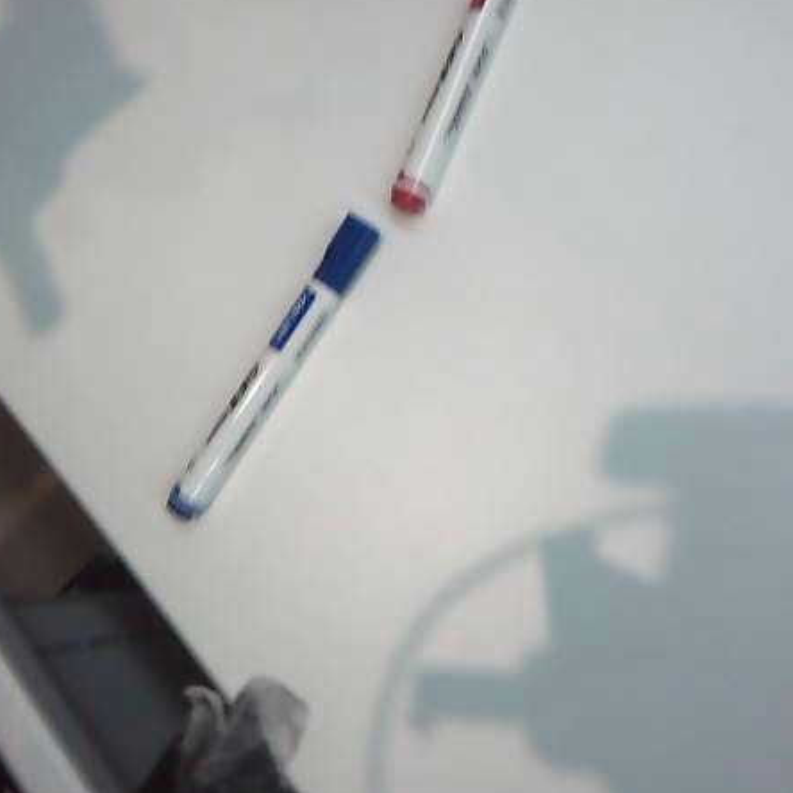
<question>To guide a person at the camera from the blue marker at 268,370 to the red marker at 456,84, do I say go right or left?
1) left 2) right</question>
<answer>2</answer>
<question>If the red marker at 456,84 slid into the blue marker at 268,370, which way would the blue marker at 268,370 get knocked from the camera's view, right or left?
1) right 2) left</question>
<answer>2</answer>
